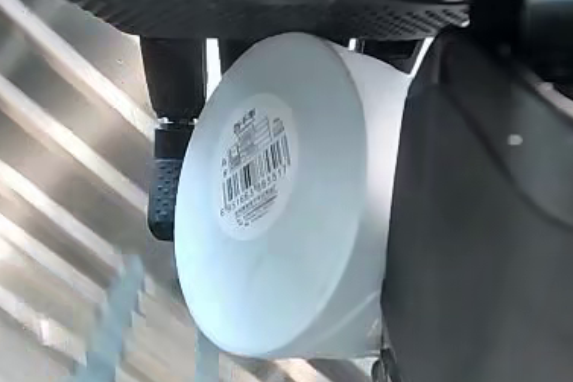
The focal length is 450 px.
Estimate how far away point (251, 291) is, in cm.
8.5
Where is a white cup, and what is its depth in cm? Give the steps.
Location: (289, 166)
Edge pixels: (269, 357), (304, 36)
Size in pixels = sqrt((304 - 269)**2 + (357 - 36)**2) = 323 px
True size ~ 6.0 cm
Distance from the camera = focal length * true size / size in pixels = 450 * 6.0 / 323 = 8.4 cm
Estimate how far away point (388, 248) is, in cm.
7.0
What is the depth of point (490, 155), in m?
0.050
